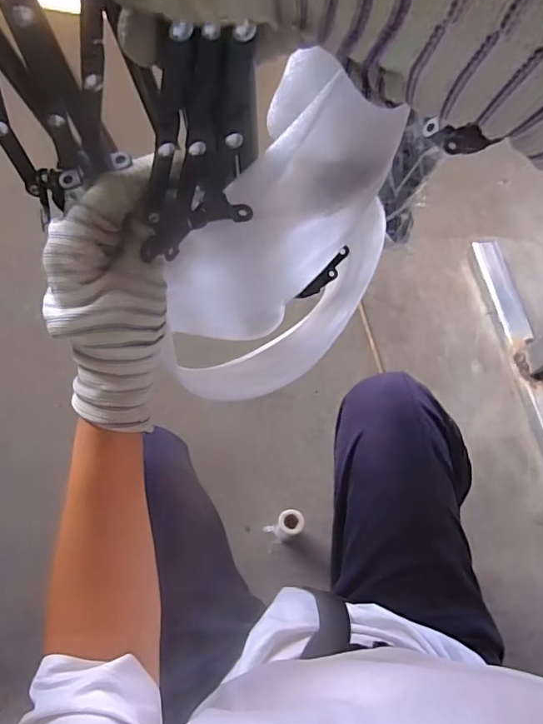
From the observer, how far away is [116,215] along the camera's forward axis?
244mm

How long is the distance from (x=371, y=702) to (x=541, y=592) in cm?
74.2

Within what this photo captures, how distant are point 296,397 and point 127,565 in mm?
705

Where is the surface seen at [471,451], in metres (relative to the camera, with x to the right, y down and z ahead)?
(0.366, 0.172, 0.936)

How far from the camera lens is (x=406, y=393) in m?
0.548

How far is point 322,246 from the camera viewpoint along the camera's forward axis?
30.7cm

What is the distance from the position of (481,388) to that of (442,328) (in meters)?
0.147

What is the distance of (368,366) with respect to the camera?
1027 millimetres

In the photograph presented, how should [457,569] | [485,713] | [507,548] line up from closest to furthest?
[485,713] → [457,569] → [507,548]

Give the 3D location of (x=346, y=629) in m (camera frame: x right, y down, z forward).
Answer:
(0.069, 0.243, 0.425)

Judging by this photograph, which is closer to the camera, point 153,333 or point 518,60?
point 518,60

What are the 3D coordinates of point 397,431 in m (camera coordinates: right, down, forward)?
(0.130, 0.075, 0.524)

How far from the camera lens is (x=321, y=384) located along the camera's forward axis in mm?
1000

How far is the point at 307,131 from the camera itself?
242 mm

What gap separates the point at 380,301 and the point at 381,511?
26.03 inches

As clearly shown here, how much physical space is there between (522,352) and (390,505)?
0.649 m

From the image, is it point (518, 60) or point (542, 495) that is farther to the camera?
point (542, 495)

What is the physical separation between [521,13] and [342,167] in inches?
5.34

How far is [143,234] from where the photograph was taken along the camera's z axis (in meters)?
0.251

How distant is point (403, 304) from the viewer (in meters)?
1.110

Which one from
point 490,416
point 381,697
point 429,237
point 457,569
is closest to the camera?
point 381,697

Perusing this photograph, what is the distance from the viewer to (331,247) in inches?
12.36

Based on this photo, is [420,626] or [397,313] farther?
[397,313]
